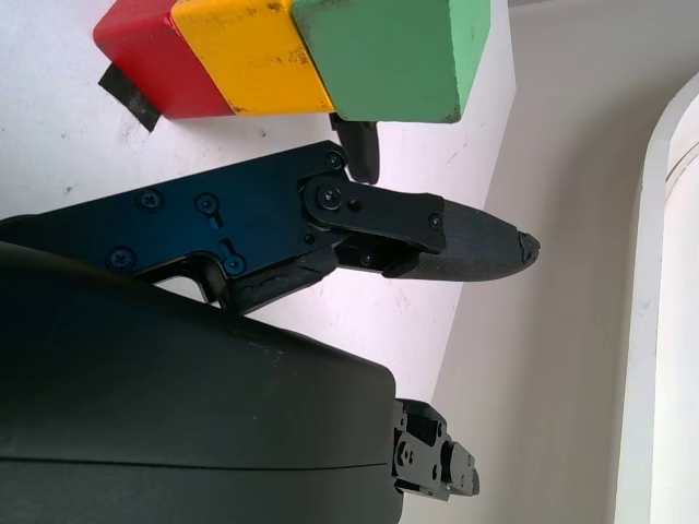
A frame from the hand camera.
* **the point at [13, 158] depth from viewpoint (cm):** 15.6
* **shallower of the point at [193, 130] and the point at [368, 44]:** point at [368, 44]
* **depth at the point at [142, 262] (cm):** 7.4
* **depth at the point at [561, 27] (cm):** 120.7
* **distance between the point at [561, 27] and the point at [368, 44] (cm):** 136.2
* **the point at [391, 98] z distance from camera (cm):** 14.7
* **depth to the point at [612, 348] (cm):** 77.6
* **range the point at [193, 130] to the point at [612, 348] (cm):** 81.1
